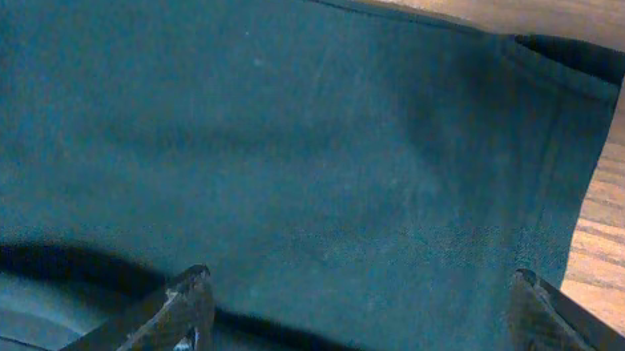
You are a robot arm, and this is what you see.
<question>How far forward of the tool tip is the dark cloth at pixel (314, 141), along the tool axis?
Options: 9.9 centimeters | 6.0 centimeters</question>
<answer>9.9 centimeters</answer>
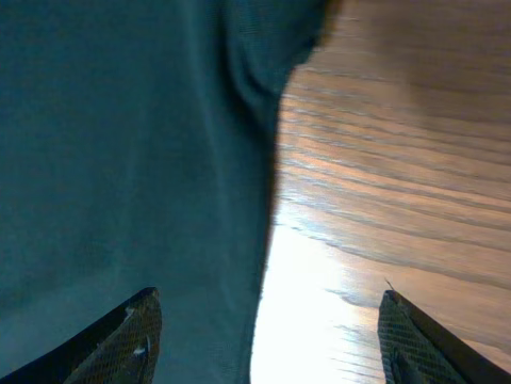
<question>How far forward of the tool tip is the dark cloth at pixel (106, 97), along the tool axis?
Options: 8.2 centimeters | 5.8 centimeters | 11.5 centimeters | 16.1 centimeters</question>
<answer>11.5 centimeters</answer>
